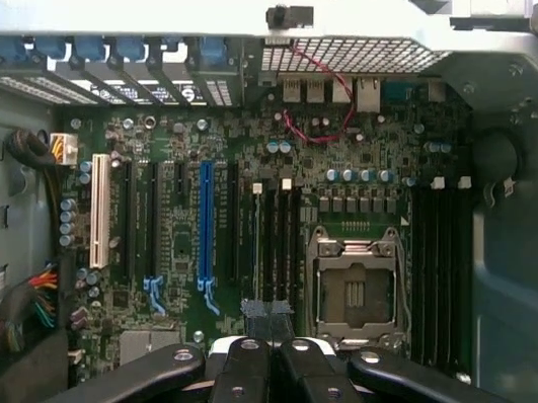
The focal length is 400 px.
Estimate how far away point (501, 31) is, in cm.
18.0
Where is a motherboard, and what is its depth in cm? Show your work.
Location: (201, 211)
Opposite edges: (60, 240), (411, 212)
Apparent size = √((411 - 60)² + (240 - 212)²) = 352 px
Physical size ≈ 27.4 cm
Distance from the camera = focal length × physical size / apparent size = 400 × 27.4 / 352 = 31.1 cm
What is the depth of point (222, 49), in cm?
19.7
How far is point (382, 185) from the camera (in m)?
0.313
